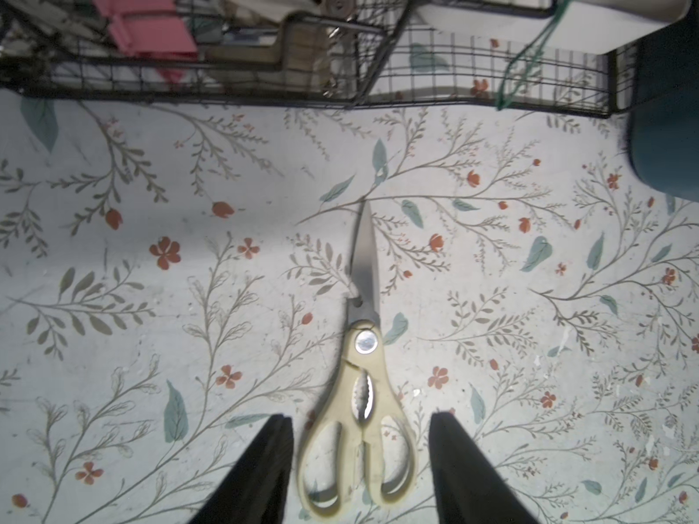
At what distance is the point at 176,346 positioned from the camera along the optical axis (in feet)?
0.584

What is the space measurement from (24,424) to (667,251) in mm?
488

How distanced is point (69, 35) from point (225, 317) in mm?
149

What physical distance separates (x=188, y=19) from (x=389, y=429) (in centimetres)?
27.3

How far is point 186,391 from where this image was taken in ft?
0.591

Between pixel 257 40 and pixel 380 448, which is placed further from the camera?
pixel 380 448

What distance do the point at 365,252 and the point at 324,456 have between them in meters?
0.132

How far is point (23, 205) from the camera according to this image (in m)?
0.159

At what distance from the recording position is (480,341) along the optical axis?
0.731 ft

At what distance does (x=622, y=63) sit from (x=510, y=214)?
0.532 feet

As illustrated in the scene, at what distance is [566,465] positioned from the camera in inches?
9.69

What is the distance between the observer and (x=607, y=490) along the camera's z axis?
257mm

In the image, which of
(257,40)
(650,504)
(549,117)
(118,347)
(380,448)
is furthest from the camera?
(650,504)

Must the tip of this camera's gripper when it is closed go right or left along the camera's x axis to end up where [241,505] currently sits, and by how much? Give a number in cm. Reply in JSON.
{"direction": "left", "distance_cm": 2.5}

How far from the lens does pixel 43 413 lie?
0.542ft

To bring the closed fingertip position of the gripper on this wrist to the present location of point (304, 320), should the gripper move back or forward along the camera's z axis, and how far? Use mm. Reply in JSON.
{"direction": "forward", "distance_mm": 98}

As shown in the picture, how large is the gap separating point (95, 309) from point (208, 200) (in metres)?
0.084

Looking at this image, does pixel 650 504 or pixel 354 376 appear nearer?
pixel 354 376

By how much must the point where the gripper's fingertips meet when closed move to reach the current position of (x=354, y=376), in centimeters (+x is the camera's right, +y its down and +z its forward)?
(0.1, 1.9, 9.6)

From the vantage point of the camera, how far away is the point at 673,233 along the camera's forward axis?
263 mm

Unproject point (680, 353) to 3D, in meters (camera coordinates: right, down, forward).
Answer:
(0.316, 0.081, 0.271)

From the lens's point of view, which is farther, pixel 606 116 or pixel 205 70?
pixel 606 116

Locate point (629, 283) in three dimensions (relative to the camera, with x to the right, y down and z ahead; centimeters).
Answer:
(24.9, 1.8, 25.4)

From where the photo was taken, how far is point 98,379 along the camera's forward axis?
0.558ft

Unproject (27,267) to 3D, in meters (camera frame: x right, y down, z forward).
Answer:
(-0.171, 0.003, 0.161)

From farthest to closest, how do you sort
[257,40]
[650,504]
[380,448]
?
[650,504]
[380,448]
[257,40]

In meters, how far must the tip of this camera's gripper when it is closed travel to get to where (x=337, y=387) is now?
0.100
